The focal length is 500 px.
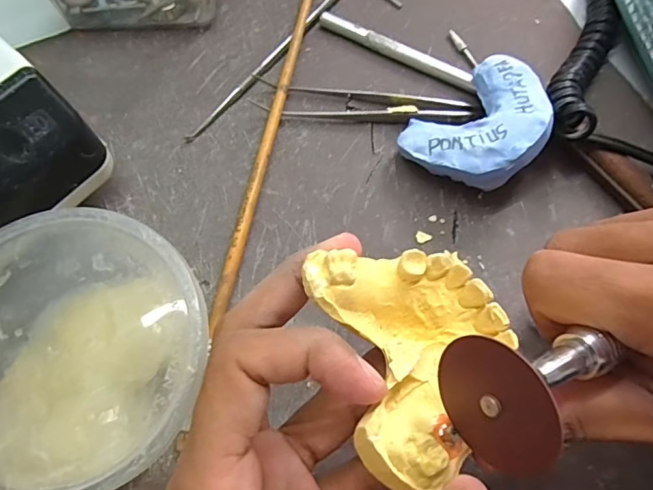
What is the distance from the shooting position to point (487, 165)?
0.221 metres

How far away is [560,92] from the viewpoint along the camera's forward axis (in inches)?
9.44

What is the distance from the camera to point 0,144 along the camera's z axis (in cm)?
18.0

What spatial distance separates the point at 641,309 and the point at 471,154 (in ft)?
0.358

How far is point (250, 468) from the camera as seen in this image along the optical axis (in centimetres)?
13.2

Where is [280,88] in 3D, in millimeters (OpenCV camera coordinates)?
(-24, -79, 252)

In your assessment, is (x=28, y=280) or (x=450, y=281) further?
(x=28, y=280)

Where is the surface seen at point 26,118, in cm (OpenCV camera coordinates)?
(-11.4, -4.8, 18.4)

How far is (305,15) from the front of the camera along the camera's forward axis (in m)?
0.269

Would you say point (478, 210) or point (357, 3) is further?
point (357, 3)

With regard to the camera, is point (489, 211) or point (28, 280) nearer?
point (28, 280)

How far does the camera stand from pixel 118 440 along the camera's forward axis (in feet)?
0.600

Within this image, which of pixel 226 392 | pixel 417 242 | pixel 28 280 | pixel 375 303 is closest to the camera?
pixel 226 392

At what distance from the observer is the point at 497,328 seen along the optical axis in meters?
0.153

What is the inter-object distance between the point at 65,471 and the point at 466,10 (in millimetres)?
294

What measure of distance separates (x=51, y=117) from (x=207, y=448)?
0.141m

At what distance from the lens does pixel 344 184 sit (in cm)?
24.7

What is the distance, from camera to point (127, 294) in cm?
20.4

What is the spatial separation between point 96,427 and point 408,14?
0.258 metres

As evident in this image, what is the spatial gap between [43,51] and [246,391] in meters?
0.239

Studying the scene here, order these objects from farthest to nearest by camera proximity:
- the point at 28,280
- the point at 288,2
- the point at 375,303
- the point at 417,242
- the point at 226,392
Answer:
1. the point at 288,2
2. the point at 417,242
3. the point at 28,280
4. the point at 375,303
5. the point at 226,392

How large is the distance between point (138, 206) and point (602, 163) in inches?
8.72

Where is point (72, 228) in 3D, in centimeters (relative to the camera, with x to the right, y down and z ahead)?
(-9.9, -0.7, 19.1)
